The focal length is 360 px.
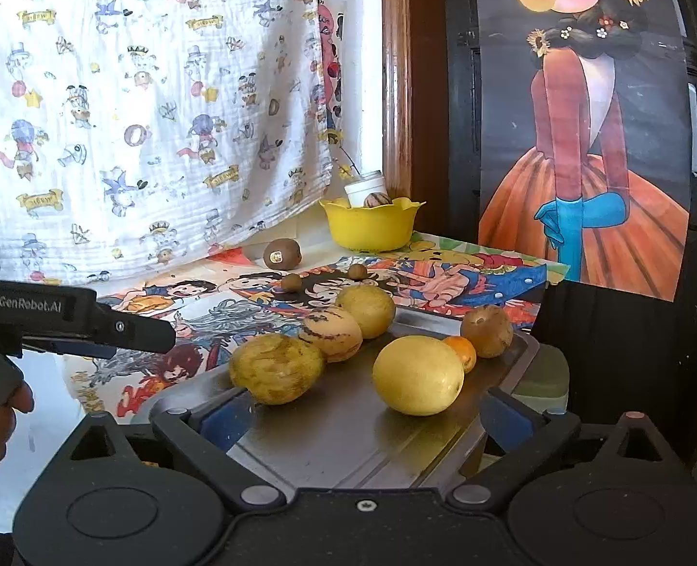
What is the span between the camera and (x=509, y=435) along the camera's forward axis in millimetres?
97

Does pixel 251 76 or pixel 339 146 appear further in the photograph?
pixel 339 146

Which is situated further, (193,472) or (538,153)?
(538,153)

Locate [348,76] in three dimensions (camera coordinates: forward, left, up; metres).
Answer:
(0.785, 0.006, 0.507)

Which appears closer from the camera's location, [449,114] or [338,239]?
[338,239]

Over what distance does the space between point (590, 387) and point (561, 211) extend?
1.487 feet

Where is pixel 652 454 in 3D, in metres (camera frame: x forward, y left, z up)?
(0.055, -0.071, -0.039)

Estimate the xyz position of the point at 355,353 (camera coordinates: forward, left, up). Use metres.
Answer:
(0.310, -0.006, -0.061)

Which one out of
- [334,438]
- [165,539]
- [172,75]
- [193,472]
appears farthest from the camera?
[172,75]

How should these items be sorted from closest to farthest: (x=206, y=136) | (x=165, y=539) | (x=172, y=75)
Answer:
(x=165, y=539), (x=172, y=75), (x=206, y=136)

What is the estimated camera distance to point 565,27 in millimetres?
645

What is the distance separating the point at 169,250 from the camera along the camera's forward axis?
0.517 meters

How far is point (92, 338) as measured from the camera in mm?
129

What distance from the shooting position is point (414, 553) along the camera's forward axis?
0.134 feet

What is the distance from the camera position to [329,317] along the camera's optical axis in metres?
0.301

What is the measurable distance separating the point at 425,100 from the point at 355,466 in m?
0.870

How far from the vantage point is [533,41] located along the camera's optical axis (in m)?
0.712

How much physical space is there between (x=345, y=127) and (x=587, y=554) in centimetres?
88.5

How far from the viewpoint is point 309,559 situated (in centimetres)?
4.0

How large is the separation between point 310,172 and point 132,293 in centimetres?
42.3

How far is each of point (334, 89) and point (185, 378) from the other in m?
0.729

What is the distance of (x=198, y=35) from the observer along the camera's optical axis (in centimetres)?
45.8

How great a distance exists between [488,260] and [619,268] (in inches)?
17.09
